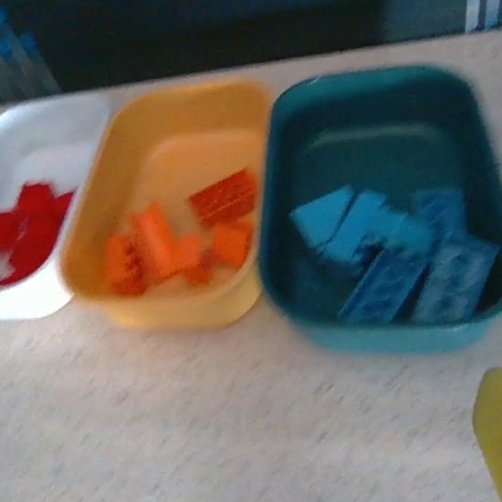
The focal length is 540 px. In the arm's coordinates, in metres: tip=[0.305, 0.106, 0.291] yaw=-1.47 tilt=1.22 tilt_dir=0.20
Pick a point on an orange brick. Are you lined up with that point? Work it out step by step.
Orange brick: at (232, 238)
Where the gripper would land if lowered straight down: below the image
Gap right in the image ≈ -0.047 m
Gap up in the image ≈ 0.236 m
Image right, in the arm's axes = (cos(yaw), sin(yaw)) = (cos(-1.47), sin(-1.47)) = (0.101, -0.995)
Image up, in the arm's axes = (-sin(yaw), cos(yaw)) = (0.995, 0.101)
Move = gap right × image right + gap up × image up = -0.047 × (0.101, -0.995) + 0.236 × (0.995, 0.101) = (0.230, 0.071) m
New position = tip + move = (0.305, 0.106) + (0.230, 0.071) = (0.535, 0.177) m
Length of the move = √(0.230² + 0.071²) = 0.241 m
Lined up (within 0.02 m)? 0.241 ≥ 0.02, so no
